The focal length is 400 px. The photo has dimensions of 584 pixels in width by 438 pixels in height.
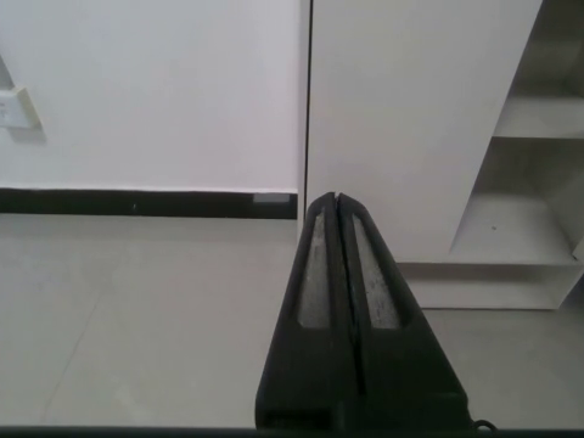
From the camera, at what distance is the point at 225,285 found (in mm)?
693

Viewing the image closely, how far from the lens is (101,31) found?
61.3cm

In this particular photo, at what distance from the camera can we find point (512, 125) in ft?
1.703

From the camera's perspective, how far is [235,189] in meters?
0.776

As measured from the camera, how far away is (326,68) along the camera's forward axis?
1.341 ft

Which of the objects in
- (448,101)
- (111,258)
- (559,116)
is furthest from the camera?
(111,258)

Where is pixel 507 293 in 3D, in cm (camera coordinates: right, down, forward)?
(37.8, 13.1, 68.4)

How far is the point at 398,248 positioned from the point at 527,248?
0.200 metres

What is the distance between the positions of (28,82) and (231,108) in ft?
1.079

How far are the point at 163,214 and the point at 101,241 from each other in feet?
0.404

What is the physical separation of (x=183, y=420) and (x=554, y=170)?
67.4 centimetres

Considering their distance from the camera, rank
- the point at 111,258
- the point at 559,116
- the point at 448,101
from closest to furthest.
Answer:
1. the point at 448,101
2. the point at 559,116
3. the point at 111,258

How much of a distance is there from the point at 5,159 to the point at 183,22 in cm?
43.2

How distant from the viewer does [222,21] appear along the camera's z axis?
601mm

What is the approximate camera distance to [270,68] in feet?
2.098

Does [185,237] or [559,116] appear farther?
[185,237]

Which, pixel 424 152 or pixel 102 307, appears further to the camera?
pixel 102 307

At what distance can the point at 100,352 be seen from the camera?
0.600 metres

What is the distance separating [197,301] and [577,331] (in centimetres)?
63.8

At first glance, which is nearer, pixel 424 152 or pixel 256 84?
pixel 424 152

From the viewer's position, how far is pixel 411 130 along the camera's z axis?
1.482ft

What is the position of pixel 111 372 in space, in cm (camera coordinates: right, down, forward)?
(-26.1, 22.2, 57.7)

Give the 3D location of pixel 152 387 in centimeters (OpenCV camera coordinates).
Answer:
(-19.7, 23.8, 56.3)
